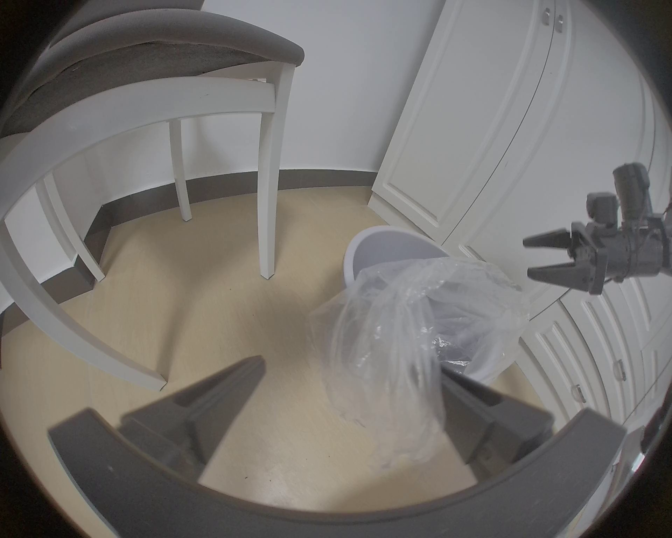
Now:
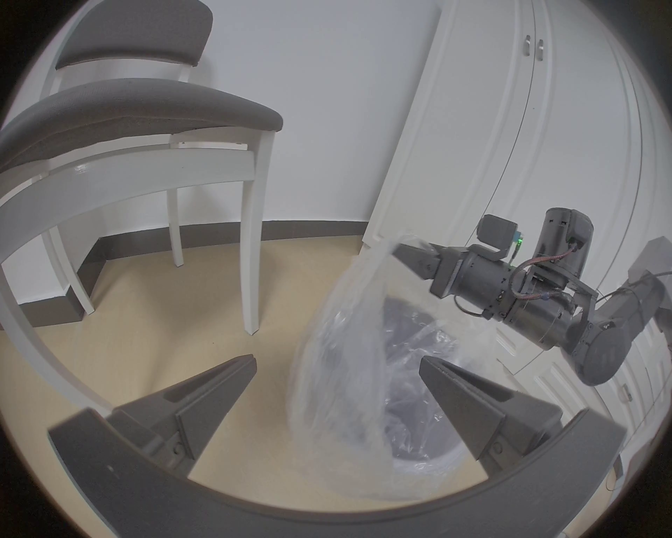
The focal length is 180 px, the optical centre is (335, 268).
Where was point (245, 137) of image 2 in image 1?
[264, 71]
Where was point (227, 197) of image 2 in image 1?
[232, 148]
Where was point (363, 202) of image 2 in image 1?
[371, 153]
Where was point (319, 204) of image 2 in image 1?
[327, 153]
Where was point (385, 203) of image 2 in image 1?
[397, 151]
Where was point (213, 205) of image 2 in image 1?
[218, 156]
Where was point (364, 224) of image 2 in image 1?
[373, 174]
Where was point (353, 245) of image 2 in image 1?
[362, 195]
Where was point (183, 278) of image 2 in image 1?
[193, 232]
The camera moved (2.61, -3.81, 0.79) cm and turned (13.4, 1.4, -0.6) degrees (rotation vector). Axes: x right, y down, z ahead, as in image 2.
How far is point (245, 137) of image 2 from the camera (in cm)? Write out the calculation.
In image 1: (264, 71)
Lens distortion: too large to triangulate
Estimated depth ≈ 18.9 cm
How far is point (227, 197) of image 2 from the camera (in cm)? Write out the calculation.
In image 1: (232, 148)
Lens distortion: too large to triangulate
Estimated depth ≈ 56.9 cm
